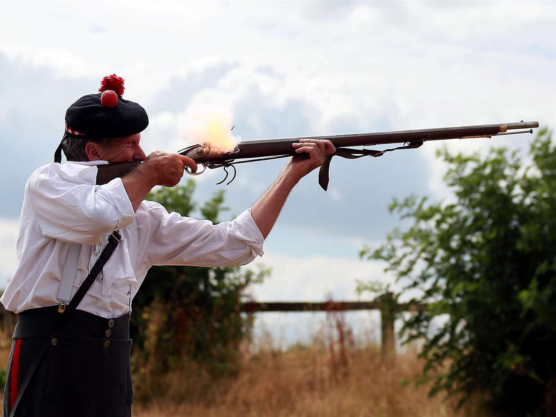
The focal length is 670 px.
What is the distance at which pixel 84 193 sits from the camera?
130 inches

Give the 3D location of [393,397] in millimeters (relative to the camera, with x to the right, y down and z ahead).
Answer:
(1641, 2697, 9528)

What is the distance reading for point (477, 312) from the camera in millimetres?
8257

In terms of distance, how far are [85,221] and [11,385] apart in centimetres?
96

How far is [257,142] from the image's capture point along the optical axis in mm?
4234

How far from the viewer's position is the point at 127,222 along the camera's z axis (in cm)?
334

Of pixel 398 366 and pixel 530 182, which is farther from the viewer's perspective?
pixel 398 366

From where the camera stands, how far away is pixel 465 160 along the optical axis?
8742 mm

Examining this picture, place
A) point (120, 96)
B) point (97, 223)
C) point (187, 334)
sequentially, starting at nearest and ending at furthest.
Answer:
1. point (97, 223)
2. point (120, 96)
3. point (187, 334)

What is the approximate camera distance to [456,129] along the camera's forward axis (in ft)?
15.6

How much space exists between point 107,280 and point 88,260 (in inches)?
5.9

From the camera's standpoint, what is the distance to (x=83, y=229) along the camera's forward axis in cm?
322

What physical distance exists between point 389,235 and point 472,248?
3.71 ft

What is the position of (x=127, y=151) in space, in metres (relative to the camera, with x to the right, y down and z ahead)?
(-0.84, -0.32, 3.74)

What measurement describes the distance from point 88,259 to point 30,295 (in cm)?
32

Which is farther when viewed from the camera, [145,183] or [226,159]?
[226,159]

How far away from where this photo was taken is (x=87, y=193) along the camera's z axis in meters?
3.29

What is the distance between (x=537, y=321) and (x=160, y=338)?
540 cm

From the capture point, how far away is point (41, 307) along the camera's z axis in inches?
132

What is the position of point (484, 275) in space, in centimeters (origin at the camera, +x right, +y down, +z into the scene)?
(258, 83, 837)

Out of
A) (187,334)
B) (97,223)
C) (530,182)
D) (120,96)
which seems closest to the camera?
(97,223)

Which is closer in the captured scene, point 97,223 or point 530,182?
point 97,223

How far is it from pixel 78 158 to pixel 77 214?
664 millimetres
